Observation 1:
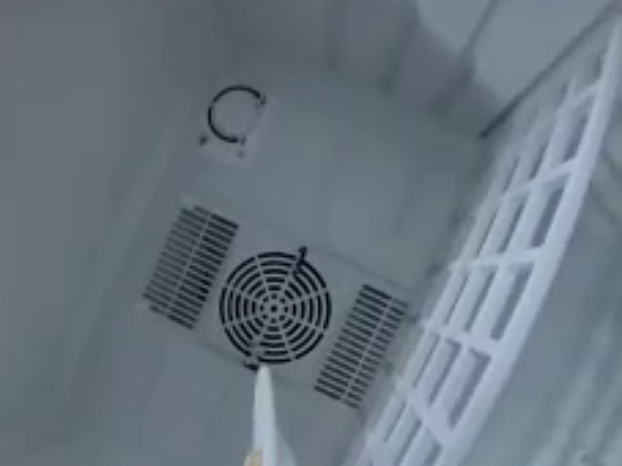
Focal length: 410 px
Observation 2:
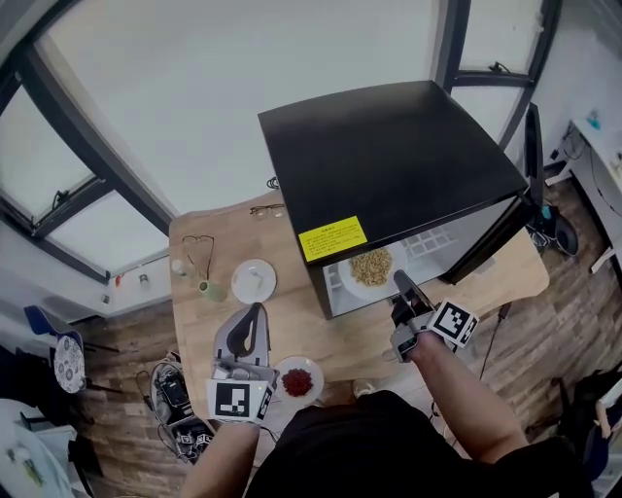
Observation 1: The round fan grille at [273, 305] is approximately 0.08m in width.
